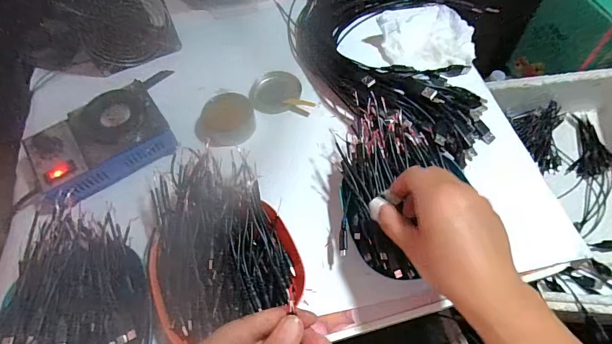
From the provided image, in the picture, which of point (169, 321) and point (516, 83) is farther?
point (516, 83)

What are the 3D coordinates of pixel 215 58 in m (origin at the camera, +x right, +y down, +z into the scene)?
(-0.135, -0.169, 0.561)

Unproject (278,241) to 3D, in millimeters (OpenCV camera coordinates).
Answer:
(-27, 68, 371)

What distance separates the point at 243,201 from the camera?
1.230 ft

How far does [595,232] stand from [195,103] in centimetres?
70.2

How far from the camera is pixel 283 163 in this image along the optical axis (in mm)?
452

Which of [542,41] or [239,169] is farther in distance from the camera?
[542,41]

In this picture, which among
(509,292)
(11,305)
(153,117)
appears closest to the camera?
(509,292)

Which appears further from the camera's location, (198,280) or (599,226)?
(599,226)

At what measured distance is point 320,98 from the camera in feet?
1.640

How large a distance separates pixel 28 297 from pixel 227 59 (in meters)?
0.384

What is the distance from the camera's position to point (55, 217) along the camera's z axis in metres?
0.372

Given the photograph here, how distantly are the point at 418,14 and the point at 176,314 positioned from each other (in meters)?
0.507

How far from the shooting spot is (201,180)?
0.386 meters

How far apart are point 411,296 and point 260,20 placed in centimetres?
45.8

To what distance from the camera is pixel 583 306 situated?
0.544 meters

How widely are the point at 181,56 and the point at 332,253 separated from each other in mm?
367

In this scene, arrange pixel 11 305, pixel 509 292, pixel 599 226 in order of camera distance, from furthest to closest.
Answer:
pixel 599 226
pixel 11 305
pixel 509 292

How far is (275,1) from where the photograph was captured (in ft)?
1.980

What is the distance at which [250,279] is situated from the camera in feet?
1.135

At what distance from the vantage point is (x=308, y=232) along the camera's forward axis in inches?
16.07

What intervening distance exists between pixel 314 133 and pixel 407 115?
4.55 inches

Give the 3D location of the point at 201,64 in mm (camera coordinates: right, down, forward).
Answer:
(-153, -158, 552)
